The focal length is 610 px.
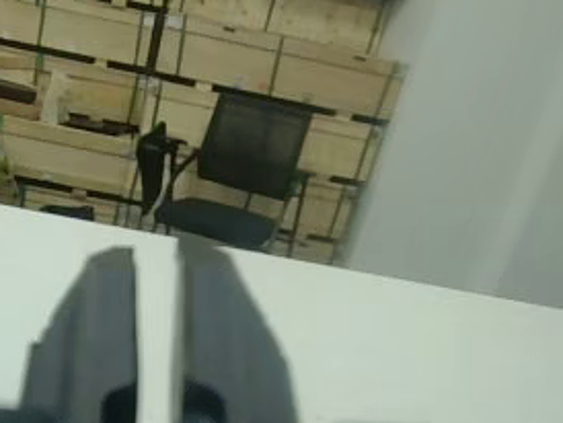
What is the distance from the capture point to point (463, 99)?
107.85 inches

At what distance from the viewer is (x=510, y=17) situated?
2.697 m

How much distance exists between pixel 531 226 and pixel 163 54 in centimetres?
170.9

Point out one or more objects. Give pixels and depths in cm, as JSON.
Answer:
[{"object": "office chair", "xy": [239, 173], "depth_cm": 261.6}]

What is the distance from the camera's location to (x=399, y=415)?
0.385 m

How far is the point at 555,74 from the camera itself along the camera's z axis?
2714 millimetres

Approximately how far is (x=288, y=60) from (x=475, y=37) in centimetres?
72.2

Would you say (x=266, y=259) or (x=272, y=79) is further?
(x=272, y=79)

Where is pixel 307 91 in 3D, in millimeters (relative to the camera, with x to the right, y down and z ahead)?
(99, -518, 2863)

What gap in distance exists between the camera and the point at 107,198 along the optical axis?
2.639 meters

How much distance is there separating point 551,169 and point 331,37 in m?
1.047

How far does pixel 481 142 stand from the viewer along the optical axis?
275.6cm

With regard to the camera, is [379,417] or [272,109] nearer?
[379,417]

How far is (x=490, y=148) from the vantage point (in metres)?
2.756

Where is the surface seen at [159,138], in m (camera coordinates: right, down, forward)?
(-0.498, -0.303, 2.518)

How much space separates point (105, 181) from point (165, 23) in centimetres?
73.7

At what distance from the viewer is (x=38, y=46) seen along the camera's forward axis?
2694mm

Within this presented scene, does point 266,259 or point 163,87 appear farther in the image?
point 163,87
